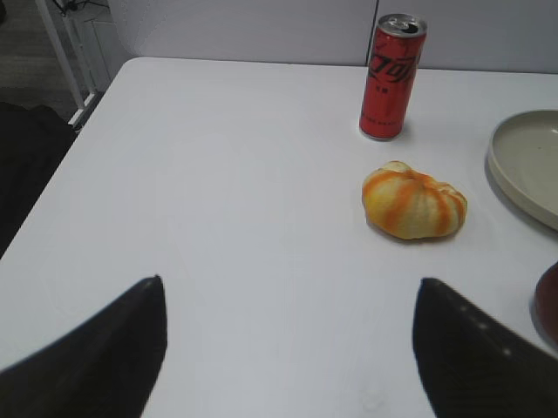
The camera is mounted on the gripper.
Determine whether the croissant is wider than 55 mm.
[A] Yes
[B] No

[A]

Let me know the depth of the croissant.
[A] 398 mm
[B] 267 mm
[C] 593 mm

[A]

